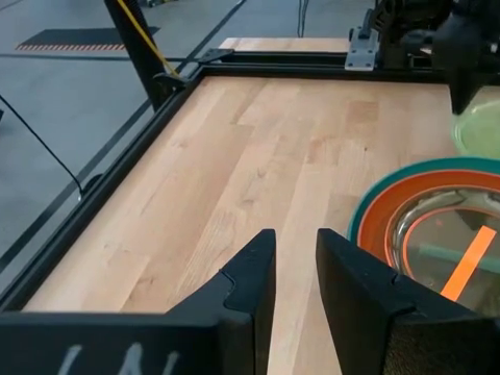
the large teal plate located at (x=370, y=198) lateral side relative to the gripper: right
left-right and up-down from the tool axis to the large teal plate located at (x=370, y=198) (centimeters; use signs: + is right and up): [10.3, -7.6]
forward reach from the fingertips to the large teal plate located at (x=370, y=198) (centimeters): 24.3
